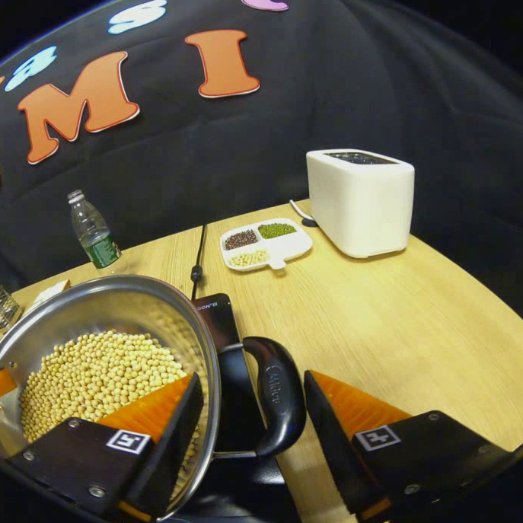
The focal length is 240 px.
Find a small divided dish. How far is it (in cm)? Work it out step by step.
Position in the image: (289, 245)
Endpoints: (223, 256), (308, 236)
Apparent size = √((308 - 223)² + (256 - 236)²) = 87 px
True size ≈ 15.6 cm
Depth = focal length · true size / apparent size = 240 · 15.6 / 87 = 43.0 cm
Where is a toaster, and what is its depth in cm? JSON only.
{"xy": [360, 180], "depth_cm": 26.3}
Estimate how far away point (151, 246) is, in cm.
57.0
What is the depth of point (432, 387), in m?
0.16
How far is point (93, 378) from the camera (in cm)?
19.3
